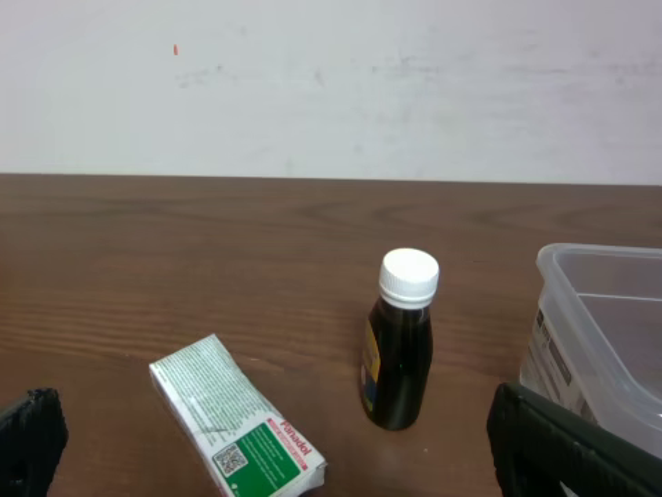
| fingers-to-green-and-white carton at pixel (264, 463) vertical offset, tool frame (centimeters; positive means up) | -12.6 |
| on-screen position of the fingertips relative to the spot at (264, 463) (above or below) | above |
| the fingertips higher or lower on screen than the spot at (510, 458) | higher |
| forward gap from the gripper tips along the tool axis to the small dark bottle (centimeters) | 12.5 |
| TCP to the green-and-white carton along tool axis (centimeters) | 8.6 |
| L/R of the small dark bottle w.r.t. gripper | right |
